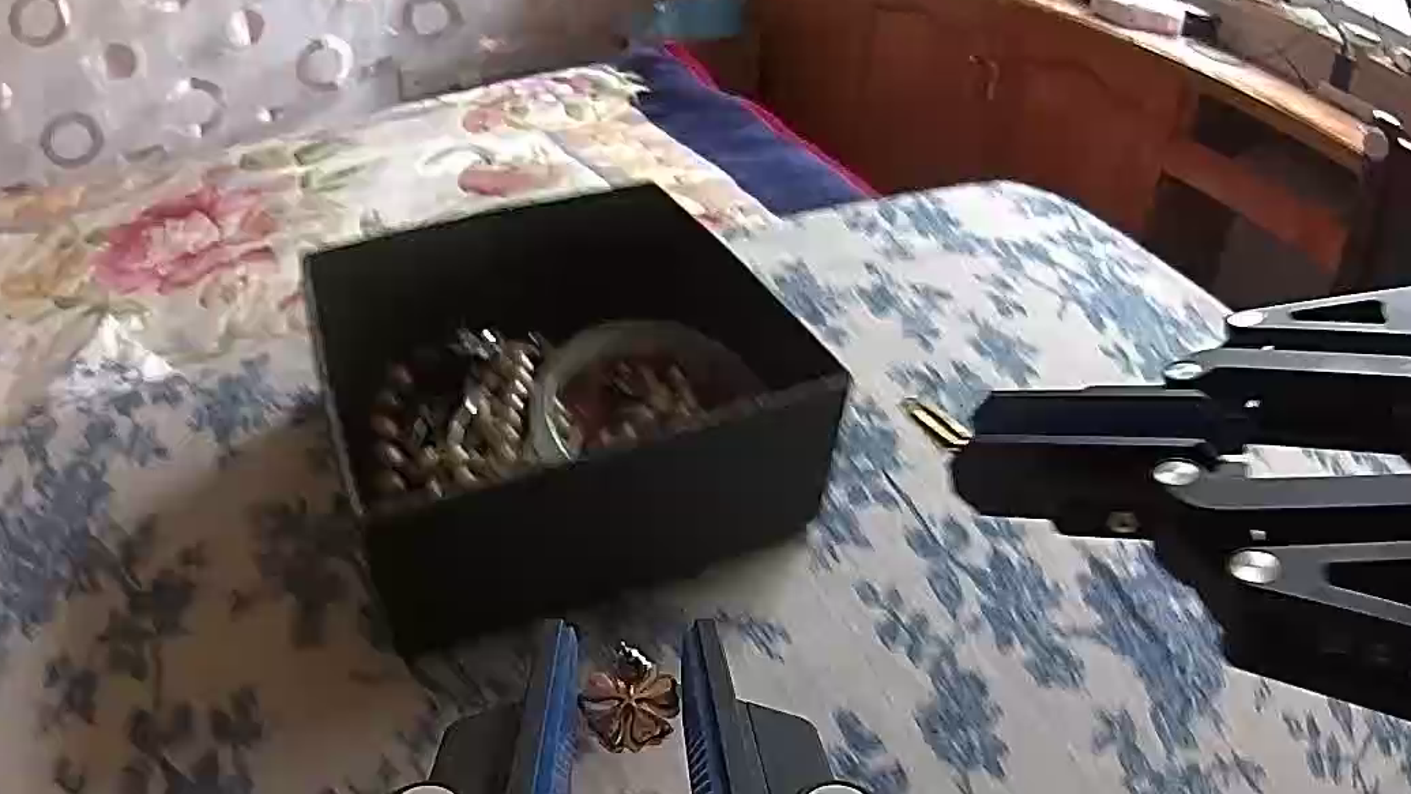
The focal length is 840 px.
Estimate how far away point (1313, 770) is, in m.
0.17
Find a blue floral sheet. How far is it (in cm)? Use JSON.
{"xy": [974, 738], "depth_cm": 19.3}
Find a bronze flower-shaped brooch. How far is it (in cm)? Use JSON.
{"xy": [629, 704], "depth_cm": 12.5}
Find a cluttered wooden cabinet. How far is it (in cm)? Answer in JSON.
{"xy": [974, 57], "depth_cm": 134.8}
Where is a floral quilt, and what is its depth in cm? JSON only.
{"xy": [198, 234], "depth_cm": 100.4}
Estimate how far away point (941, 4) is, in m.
1.36
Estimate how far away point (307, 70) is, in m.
1.82
